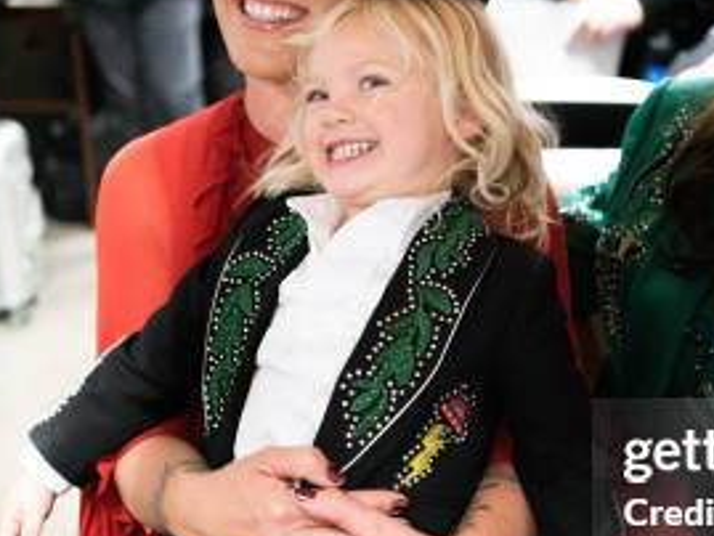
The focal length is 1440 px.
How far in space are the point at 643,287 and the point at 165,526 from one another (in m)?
0.52

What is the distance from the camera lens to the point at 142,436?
1.34m

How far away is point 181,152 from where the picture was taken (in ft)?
4.59

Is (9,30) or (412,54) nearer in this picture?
(412,54)

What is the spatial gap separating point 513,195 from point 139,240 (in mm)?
372

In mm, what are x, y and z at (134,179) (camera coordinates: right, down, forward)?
(-213, -85, 1394)

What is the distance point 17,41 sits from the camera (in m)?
4.29

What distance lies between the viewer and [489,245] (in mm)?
1206

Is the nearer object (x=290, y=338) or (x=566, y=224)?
(x=290, y=338)

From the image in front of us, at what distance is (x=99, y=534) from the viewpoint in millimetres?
1427

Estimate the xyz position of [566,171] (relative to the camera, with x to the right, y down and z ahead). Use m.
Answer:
(0.25, -0.12, 1.71)

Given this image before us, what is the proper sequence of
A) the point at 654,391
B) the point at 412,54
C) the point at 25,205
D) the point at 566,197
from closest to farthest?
the point at 412,54, the point at 654,391, the point at 566,197, the point at 25,205

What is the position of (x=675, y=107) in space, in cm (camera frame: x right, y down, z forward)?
(34, -17, 151)

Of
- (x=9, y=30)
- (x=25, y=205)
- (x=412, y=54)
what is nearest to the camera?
(x=412, y=54)

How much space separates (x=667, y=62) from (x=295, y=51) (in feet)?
2.75

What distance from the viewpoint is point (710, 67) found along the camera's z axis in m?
1.60

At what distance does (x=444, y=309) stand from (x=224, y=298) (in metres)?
0.20

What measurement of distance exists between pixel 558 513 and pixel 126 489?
15.8 inches

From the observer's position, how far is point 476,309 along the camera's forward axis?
3.91ft

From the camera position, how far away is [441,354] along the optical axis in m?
1.18

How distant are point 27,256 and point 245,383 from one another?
2.25 meters

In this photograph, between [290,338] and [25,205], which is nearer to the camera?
[290,338]

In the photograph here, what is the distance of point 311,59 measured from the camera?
1197mm
